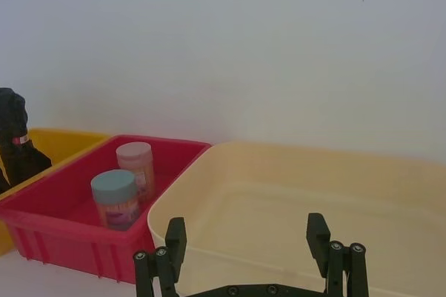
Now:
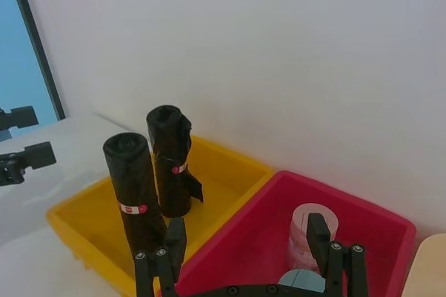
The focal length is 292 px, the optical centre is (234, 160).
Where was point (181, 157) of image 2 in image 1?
[19, 128]
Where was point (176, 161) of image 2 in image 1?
[15, 131]
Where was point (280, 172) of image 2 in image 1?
[116, 136]
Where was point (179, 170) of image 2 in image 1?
[20, 141]
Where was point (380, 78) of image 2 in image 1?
[157, 46]
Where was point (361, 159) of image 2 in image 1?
[167, 108]
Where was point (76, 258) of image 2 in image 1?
out of view
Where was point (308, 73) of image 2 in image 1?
[114, 53]
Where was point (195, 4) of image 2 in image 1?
[18, 14]
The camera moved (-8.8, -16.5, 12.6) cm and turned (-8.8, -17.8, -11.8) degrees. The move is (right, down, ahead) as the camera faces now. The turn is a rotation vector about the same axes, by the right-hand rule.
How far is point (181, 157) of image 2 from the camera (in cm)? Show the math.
Same point in image 1: (19, 128)
Lens distortion: small
Corrected for the turn = (19, 128) rotated by (8.8, 17.8, 11.8) degrees = (144, 60)
Disparity in y = 60 - 157 = -97 px
Pixels from centre = 60 - 160 = -100 px
Depth = (focal length × move down - pixels from centre × move ahead) / disparity = (292 × (-16.5) - (-100) × 12.6) / (-97) = (-4818 - (-1260)) / (-97) = -3558 / (-97) = 36.7 cm
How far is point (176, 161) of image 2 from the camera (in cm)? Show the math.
Same point in image 1: (15, 131)
Lens distortion: small
Corrected for the turn = (15, 131) rotated by (8.8, 17.8, 11.8) degrees = (141, 62)
Disparity in y = 62 - 161 = -99 px
Pixels from centre = 62 - 160 = -98 px
Depth = (focal length × move down - pixels from centre × move ahead) / disparity = (292 × (-16.5) - (-98) × 12.6) / (-99) = (-4818 - (-1234.8)) / (-99) = -3583.2 / (-99) = 36.2 cm
